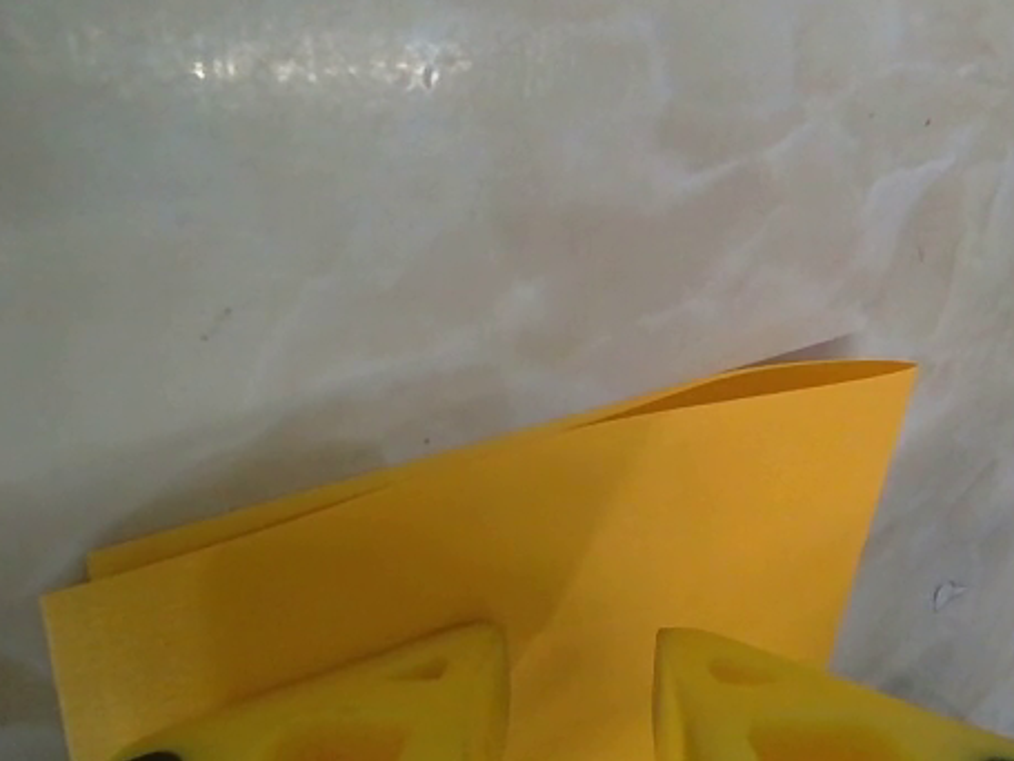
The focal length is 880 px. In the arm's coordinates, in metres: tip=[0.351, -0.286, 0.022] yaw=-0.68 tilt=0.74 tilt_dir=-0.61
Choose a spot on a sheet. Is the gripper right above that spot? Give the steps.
Sheet: pixel (717, 477)
Where the gripper would land: (548, 646)
Error right in the picture ≈ 0.025 m
Error up in the picture ≈ 0.012 m
Picture right, in the arm's axes = (cos(yaw), sin(yaw)) = (cos(-0.68), sin(-0.68)) = (0.778, -0.629)
Picture up, in the arm's axes = (-sin(yaw), cos(yaw)) = (0.629, 0.778)
Move = error right × picture right + error up × picture up = 0.025 × (0.778, -0.629) + 0.012 × (0.629, 0.778) = (0.027, -0.006) m
New position = tip + move = (0.351, -0.286) + (0.027, -0.006) = (0.378, -0.292) m
Distance to move = √(0.027² + (-0.006)²) = 0.028 m
Lined up (within 0.02 m)? 0.028 ≥ 0.02, so no
